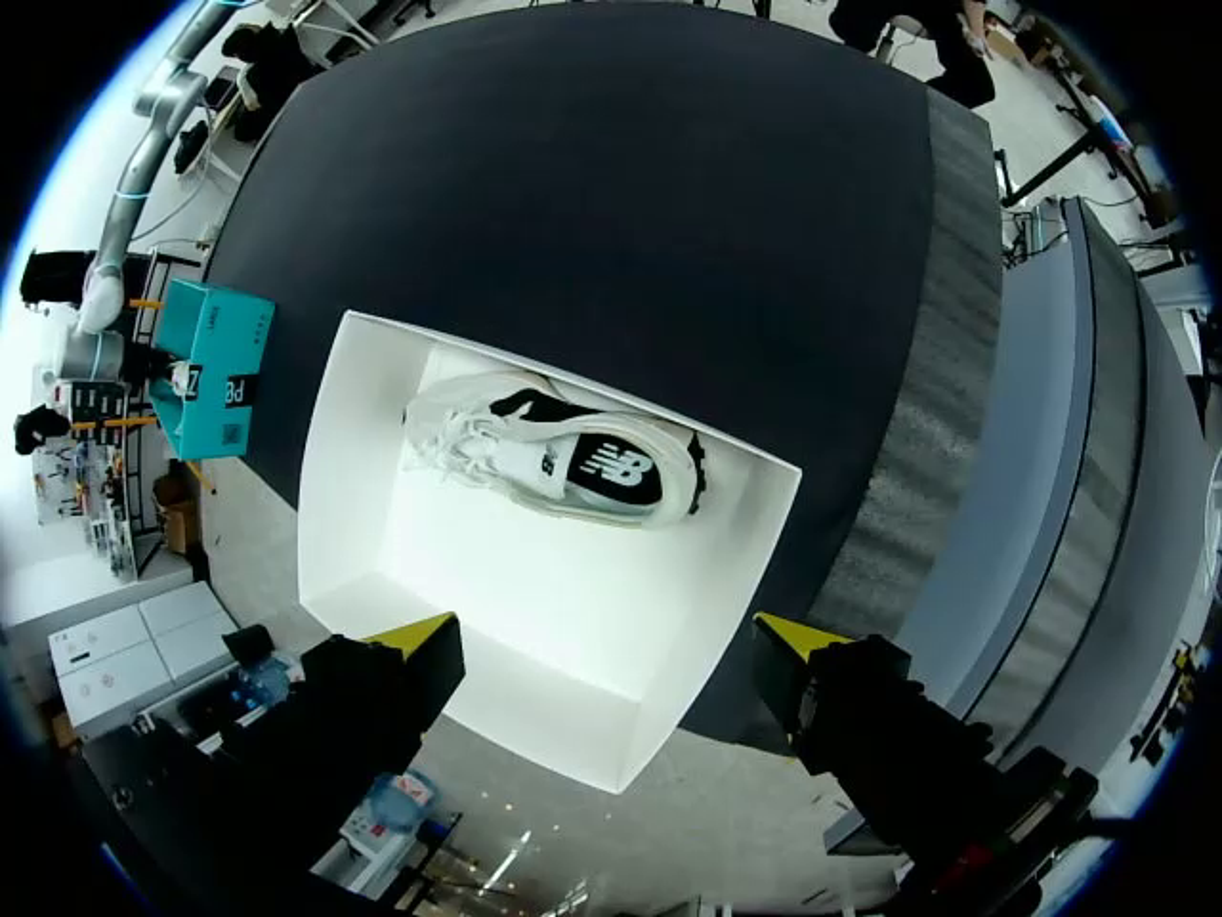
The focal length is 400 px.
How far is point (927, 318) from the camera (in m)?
0.303
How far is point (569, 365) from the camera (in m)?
0.385
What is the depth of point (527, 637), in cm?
41.8
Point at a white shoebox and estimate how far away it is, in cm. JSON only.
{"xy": [600, 629], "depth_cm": 40.0}
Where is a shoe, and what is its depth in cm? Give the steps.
Location: (499, 430)
Edge pixels: (535, 508), (570, 403)
Size in pixels = √((570 - 535)² + (508 - 403)²) = 111 px
True size ≈ 8.8 cm
Distance from the camera = focal length · true size / size in pixels = 400 · 8.8 / 111 = 31.7 cm
